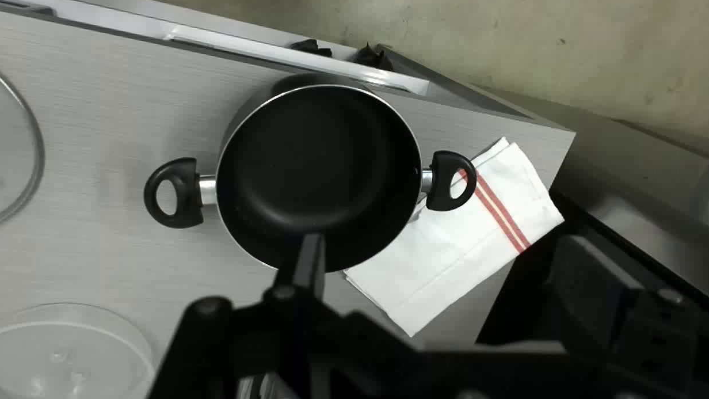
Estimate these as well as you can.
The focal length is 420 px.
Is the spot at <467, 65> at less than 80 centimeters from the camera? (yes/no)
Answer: no
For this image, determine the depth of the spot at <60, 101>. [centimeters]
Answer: 48.0 centimeters
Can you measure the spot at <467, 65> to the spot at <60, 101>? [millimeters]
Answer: 1303 millimeters
